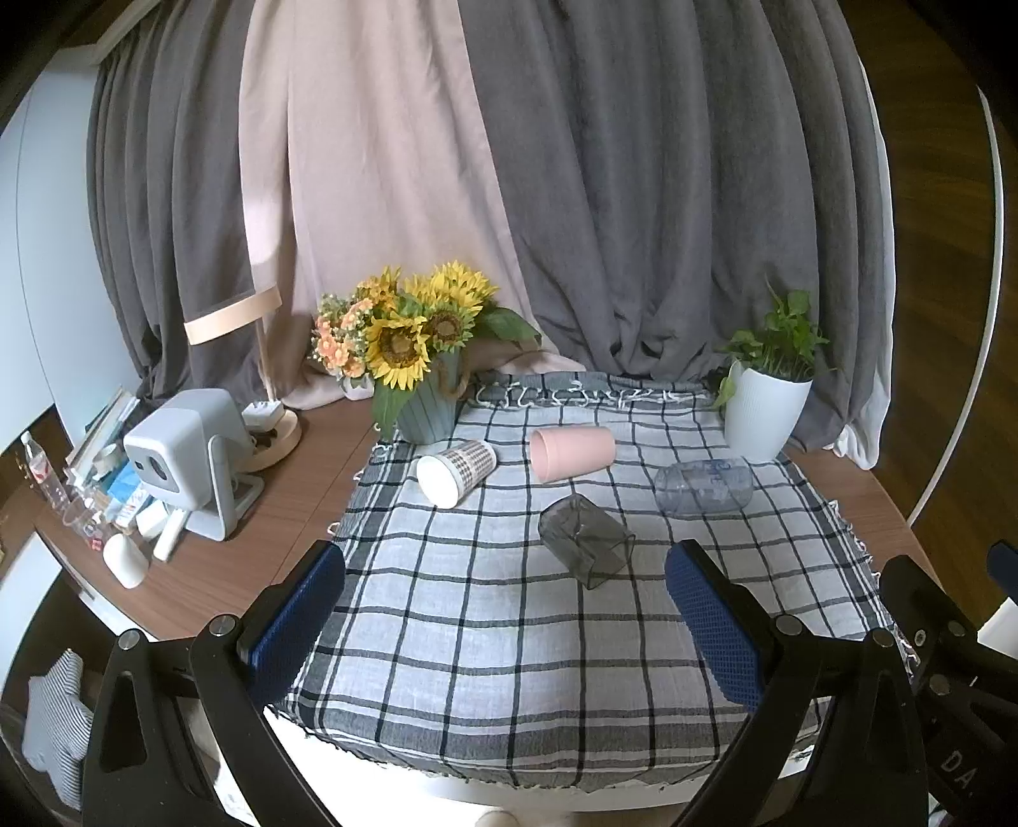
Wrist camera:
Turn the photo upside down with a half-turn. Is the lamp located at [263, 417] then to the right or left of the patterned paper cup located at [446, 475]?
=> right
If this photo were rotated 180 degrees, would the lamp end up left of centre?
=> no
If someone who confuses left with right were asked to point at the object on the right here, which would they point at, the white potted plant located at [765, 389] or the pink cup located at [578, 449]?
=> the pink cup
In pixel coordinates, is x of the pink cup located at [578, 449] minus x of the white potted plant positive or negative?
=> negative
